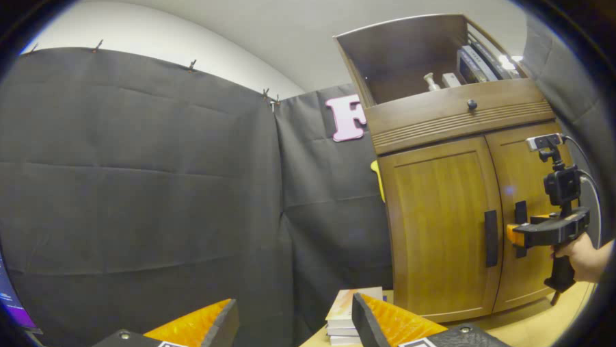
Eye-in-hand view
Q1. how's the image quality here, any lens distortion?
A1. It's well lit and fairly clear, but with strong fisheye distortion and dark corners.

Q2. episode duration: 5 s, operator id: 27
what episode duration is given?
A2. 5 s

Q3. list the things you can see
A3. A wooden cabinet, black cloth backdrop, clips, a pink letter F, a stack of books or boxes, orange gripper fingers, and a hand holding a gripper device.

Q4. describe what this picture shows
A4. A wide-angle view from a gripper with orange fingertips shows a wooden cabinet against black cloth, with a hand on the right holding another gripper device near the cabinet door.

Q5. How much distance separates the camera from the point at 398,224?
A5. 45.0 centimetres

